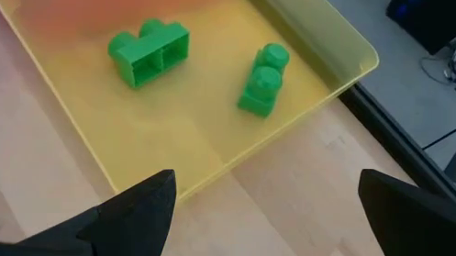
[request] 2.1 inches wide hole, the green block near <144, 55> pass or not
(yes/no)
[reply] yes
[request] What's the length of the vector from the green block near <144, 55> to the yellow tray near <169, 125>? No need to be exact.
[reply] 2 inches
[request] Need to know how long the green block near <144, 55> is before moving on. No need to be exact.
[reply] 3 inches
